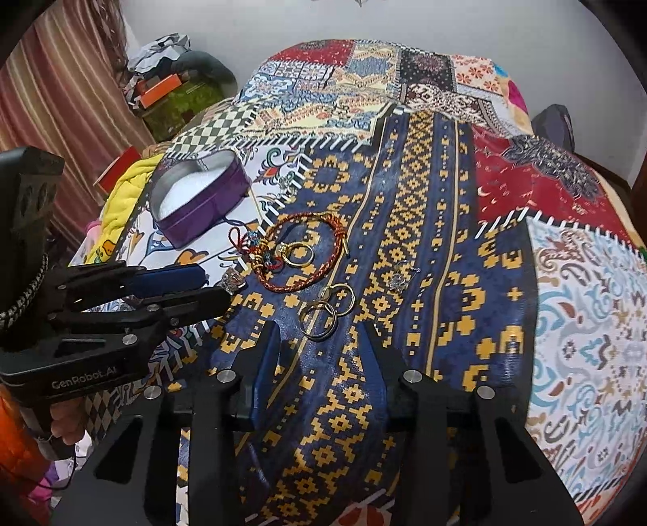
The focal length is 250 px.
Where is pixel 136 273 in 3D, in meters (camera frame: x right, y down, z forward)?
(-0.117, 0.004, 0.133)

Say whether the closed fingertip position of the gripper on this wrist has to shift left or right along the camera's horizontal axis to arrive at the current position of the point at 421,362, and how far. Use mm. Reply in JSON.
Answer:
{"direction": "right", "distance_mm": 49}

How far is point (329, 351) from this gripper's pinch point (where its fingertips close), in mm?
10

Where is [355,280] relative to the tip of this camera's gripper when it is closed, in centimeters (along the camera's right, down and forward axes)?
(2.3, -2.9, 2.0)

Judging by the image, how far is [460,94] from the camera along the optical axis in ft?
1.285

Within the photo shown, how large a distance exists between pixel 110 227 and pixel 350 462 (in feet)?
1.966

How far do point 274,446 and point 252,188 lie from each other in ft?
0.681

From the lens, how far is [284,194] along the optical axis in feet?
0.684

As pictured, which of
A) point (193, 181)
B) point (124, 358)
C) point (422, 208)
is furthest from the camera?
point (193, 181)

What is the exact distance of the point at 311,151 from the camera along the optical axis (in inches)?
8.59

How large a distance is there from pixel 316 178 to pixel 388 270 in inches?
4.40

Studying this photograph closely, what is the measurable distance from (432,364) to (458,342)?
0.016 metres

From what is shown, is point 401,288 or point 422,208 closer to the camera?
point 401,288

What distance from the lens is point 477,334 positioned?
3.45 inches

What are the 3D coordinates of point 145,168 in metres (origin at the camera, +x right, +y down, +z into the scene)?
(-0.405, -0.237, 0.461)

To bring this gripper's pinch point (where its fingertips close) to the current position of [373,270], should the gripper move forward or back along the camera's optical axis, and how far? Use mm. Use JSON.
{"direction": "forward", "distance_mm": 21}

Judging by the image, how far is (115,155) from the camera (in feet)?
4.027

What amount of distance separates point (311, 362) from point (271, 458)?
0.056 meters

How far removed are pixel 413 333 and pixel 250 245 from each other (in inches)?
5.06

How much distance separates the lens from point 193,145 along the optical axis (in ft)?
0.986

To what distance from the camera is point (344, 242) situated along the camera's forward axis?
0.536ft

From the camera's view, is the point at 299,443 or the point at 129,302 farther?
the point at 129,302

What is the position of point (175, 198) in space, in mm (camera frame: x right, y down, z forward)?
(-134, -66, 206)

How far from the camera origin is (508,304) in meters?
0.082

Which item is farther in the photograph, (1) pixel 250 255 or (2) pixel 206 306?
(1) pixel 250 255

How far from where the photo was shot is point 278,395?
0.113 metres

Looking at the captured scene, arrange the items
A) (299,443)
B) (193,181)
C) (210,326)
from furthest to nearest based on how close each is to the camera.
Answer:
(193,181) → (210,326) → (299,443)
